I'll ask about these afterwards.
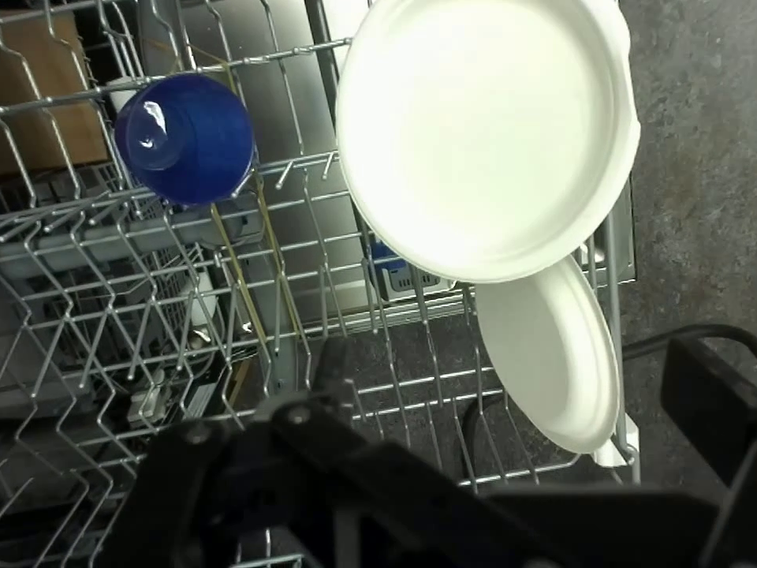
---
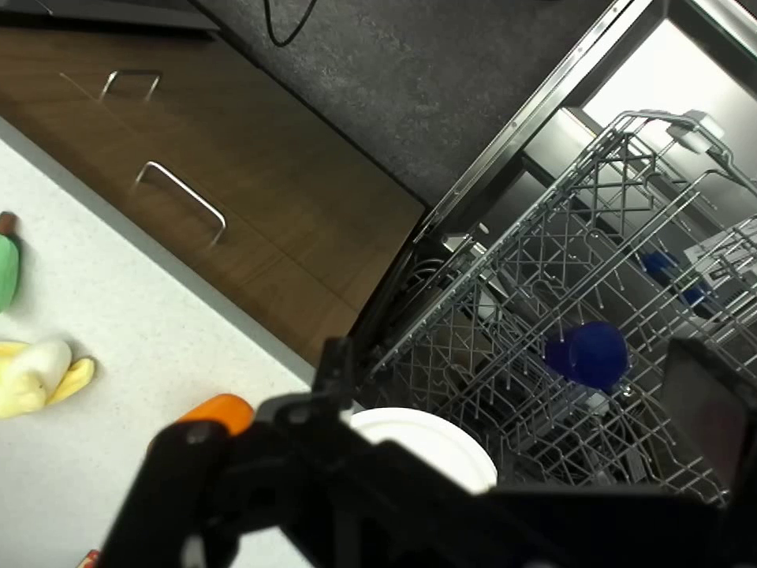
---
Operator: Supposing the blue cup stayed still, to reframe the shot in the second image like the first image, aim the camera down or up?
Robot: Down.
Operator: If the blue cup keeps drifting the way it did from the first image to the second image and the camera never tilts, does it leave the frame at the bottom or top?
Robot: Bottom.
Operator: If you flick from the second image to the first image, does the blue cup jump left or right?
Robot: Left.
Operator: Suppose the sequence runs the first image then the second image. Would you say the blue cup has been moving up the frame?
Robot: No.
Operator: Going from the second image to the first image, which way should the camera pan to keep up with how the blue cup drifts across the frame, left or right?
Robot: Left.
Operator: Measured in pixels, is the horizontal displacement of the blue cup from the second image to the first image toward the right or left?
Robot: Left.
